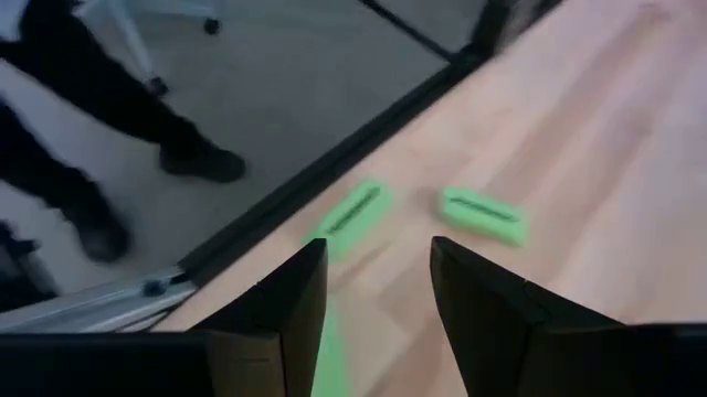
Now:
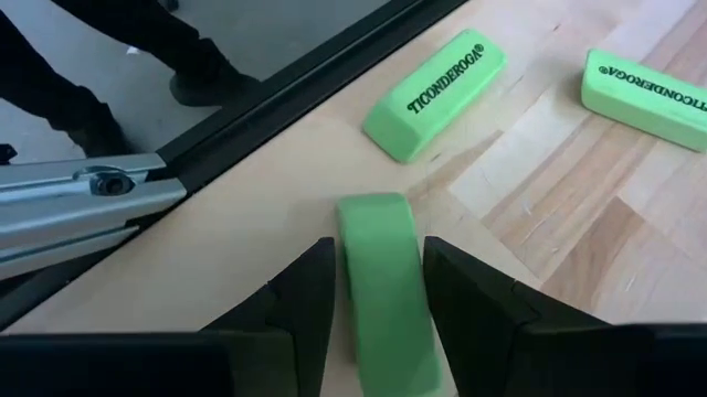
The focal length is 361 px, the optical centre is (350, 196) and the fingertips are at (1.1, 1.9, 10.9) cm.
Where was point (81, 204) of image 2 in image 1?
[135, 305]
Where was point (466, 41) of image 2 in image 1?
[365, 187]
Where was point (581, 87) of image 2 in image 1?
[439, 211]
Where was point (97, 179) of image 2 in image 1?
[144, 287]
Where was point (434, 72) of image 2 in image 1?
[345, 209]
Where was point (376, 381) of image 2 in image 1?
out of view
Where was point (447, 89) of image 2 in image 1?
[355, 219]
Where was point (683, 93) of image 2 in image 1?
[503, 212]
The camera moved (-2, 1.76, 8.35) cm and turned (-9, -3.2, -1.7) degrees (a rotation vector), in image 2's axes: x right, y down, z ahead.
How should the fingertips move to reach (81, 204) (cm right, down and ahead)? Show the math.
Same point in image 1: (135, 305)
Lens distortion: small
With the camera's turn undone = (135, 305) rotated by (9, 3.2, 1.7) degrees = (166, 237)
Shift in x = 166 − 81 = 85 px
Pixels from centre = 166 − 350 = -184 px
Depth = (focal length × move right − pixels from centre × move ahead) / shift = (361 × (-2) − (-184) × 8.35) / 85 = (-722 − (-1536.4)) / 85 = 814.4 / 85 = 9.6 cm
Right of the camera = (x − centre x) × depth / focal length = (81 − 350) × 9.6 / 361 = -7.2 cm
Down from the camera = (y − centre y) × depth / focal length = (204 − 196) × 9.6 / 361 = 0.2 cm
Offset = (right, down, depth) − fingertips = (-7.2, 0.2, 9.6) − (1.1, 1.9, 10.9) = (-8.3, -1.7, -1.3) cm
Between the fingers? no
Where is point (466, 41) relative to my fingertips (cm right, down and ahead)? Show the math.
Same point in image 1: (365, 187)
Lens distortion: small
With the camera's turn undone = (365, 187) rotated by (9, 3.2, 1.7) degrees = (387, 130)
Shift in y = 130 − 41 = 89 px
Pixels from centre = 130 − 196 = -66 px
Depth = (focal length × move down − pixels from centre × move ahead) / shift = (361 × 1.76 − (-66) × 8.35) / 89 = (635.36 − (-551.1)) / 89 = 1186.46 / 89 = 13.3 cm
Right of the camera = (x − centre x) × depth / focal length = (466 − 350) × 13.3 / 361 = 4.3 cm
Down from the camera = (y − centre y) × depth / focal length = (41 − 196) × 13.3 / 361 = -5.7 cm
Offset = (right, down, depth) − fingertips = (4.3, -5.7, 13.3) − (1.1, 1.9, 10.9) = (3.2, -7.6, 2.4) cm
Between the fingers? no
